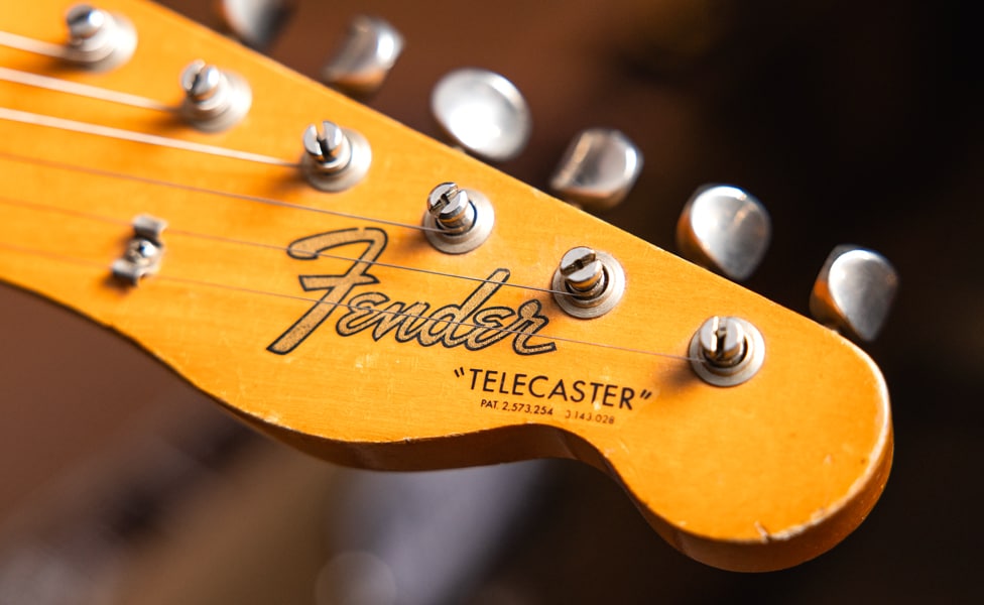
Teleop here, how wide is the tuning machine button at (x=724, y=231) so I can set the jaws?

1.5 cm

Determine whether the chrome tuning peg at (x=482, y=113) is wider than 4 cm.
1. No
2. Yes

1. No

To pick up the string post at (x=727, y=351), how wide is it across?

1.1 cm

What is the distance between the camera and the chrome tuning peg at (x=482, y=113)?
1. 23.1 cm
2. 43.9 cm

1. 23.1 cm

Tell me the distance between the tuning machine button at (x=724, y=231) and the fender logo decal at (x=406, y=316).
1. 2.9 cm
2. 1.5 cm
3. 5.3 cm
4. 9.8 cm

3. 5.3 cm

